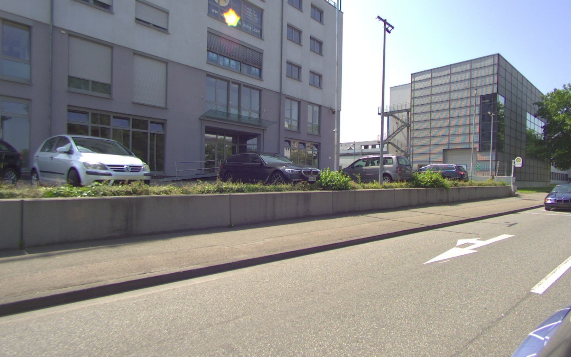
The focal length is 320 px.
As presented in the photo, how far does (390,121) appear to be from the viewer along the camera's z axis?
52.5m

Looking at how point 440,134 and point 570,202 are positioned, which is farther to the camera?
point 440,134

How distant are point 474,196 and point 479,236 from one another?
13.9 meters

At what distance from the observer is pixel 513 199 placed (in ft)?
69.2

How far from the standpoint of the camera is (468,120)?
131ft

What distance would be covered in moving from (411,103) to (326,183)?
44.3 meters

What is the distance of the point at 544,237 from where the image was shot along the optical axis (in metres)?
8.33

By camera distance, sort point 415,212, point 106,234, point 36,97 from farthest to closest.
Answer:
point 36,97, point 415,212, point 106,234

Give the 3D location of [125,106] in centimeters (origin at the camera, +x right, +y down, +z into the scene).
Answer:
(-849, -369, 1688)

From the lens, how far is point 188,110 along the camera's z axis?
19577 mm

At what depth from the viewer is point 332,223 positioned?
9246 mm

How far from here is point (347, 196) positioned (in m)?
11.6

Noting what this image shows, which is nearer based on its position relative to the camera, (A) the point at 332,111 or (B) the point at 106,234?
(B) the point at 106,234

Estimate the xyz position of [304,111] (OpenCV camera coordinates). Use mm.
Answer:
(1642, -5556, 27660)

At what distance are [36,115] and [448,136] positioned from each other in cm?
4254

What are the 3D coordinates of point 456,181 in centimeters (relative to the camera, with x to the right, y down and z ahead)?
(1036, 14, 1945)

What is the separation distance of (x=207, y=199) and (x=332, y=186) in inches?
204

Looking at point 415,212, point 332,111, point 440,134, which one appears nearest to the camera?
point 415,212

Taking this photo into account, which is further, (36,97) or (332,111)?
(332,111)

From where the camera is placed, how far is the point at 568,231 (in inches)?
364

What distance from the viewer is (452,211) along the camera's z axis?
43.7 feet

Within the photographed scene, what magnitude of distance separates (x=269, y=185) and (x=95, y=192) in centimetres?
481

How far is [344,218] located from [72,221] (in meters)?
7.25
